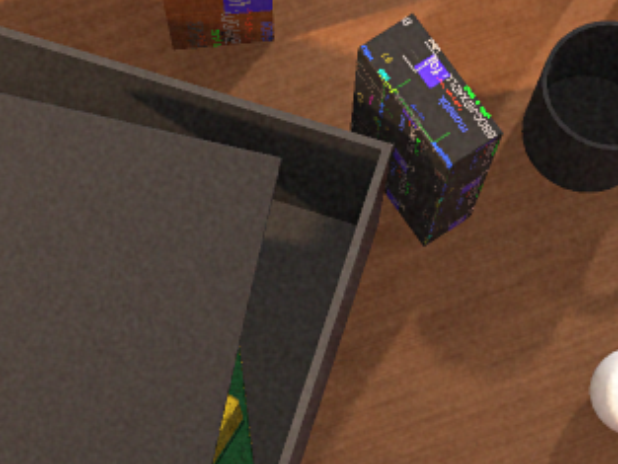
The box seen at (52, 312) — depth in m? 0.822
What is the distance between the camera and the spot at (190, 54) in m? 1.065
From the camera, how far is the mug seen at (607, 105) in m? 1.051
Estimate the depth separation of the spot at (360, 291) relative to the spot at (111, 285). Measure in m. 0.192
which of the spot at (245, 362) and the spot at (40, 316) does the camera see from farther away spot at (245, 362)
If I drew a straight line from the mug seen at (607, 105) to the spot at (360, 291), how long would it be in m? 0.214
0.4 metres: is the spot at (186, 99) farther than that from the camera? (Y/N) Y
What's the z-distance of the spot at (443, 32) from the camera in m? 1.070
